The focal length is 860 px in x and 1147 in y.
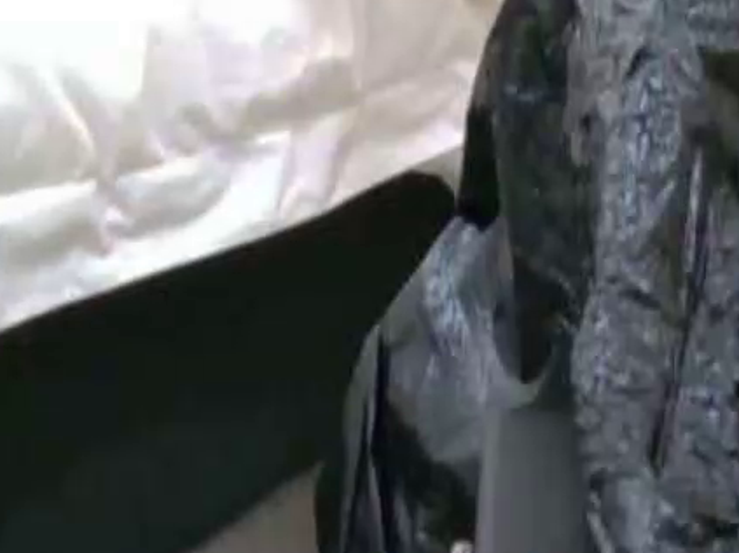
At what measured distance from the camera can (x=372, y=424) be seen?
15.5cm

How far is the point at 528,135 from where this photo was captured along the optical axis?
0.433 ft

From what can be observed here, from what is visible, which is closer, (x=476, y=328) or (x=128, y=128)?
(x=476, y=328)

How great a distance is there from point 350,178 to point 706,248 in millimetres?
383

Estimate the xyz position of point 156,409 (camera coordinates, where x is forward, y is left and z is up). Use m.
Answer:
(0.442, 0.101, -0.050)

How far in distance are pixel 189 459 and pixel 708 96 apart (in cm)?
39.6

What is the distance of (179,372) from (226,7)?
0.452ft

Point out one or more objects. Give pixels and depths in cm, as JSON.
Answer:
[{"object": "black bag liner", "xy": [715, 293], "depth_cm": 9.4}]

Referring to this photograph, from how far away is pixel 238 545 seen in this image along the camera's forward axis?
497 mm

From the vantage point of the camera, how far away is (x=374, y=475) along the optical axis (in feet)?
0.504

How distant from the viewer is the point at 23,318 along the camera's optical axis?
35.7 cm

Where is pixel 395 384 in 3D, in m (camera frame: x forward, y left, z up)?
(0.151, -0.005, -0.014)

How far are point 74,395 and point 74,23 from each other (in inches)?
4.87

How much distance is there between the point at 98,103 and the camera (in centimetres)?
36.8

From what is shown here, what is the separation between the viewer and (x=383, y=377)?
0.511 feet

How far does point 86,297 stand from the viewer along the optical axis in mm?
405

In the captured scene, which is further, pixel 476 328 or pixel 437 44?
pixel 437 44

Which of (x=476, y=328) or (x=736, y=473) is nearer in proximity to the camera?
(x=736, y=473)
